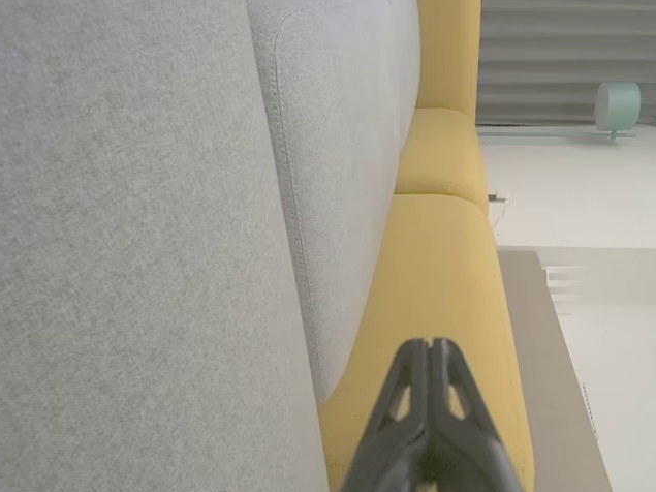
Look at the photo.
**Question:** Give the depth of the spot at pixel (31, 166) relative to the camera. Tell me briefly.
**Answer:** From where the picture was taken, the spot at pixel (31, 166) is about 0.173 m away.

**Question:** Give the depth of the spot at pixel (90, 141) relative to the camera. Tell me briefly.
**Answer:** From where the picture was taken, the spot at pixel (90, 141) is about 0.198 m away.

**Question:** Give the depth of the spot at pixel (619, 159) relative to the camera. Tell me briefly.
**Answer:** From where the picture was taken, the spot at pixel (619, 159) is about 2.852 m away.

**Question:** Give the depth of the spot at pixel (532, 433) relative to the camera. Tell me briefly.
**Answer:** From where the picture was taken, the spot at pixel (532, 433) is about 1.104 m away.

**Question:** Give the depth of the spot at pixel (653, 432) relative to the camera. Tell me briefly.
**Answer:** From where the picture was taken, the spot at pixel (653, 432) is about 1.345 m away.

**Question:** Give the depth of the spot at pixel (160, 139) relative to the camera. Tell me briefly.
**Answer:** From where the picture was taken, the spot at pixel (160, 139) is about 0.241 m away.

